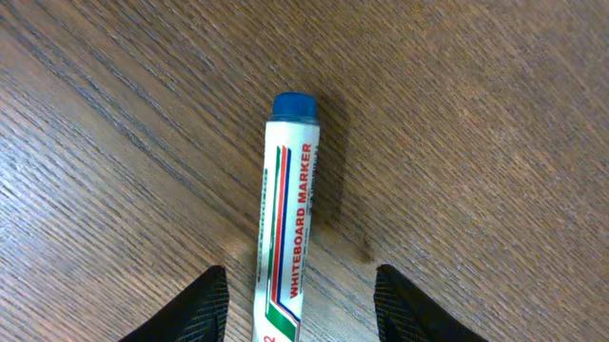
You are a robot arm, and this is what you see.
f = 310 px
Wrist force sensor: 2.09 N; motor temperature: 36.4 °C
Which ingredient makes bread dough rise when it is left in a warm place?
Yeast

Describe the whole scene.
A white whiteboard marker with a blue end lies on a brown wood-grain surface. It has red and green markings and printed lettering along its side. The dark tips of a gripper show at the bottom edge, one on either side of the marker.

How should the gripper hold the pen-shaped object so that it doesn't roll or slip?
Grip it gently across its middle.

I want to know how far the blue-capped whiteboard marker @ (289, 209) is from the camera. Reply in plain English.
The camera is 8.7 centimeters from the blue-capped whiteboard marker @ (289, 209).

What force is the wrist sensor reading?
2.09 N

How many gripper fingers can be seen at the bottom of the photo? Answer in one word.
Two

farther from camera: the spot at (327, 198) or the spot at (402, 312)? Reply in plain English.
The spot at (327, 198) lies farther out.

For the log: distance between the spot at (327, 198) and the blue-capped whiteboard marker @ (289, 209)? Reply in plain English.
2.1 centimeters or so.

